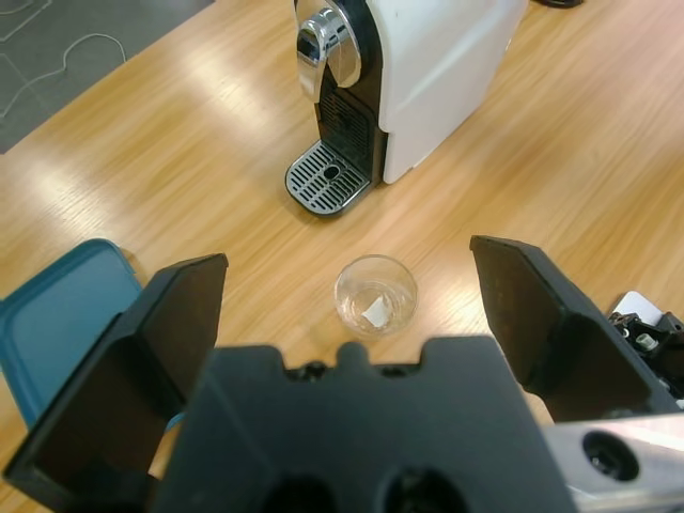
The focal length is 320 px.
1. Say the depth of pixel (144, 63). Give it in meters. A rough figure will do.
0.46
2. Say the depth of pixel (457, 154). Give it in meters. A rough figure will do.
0.40
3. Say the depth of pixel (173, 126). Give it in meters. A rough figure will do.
0.42
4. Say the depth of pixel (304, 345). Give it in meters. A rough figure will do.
0.34
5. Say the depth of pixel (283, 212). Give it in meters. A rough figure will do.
0.38
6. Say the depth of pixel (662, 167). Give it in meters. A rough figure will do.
0.39
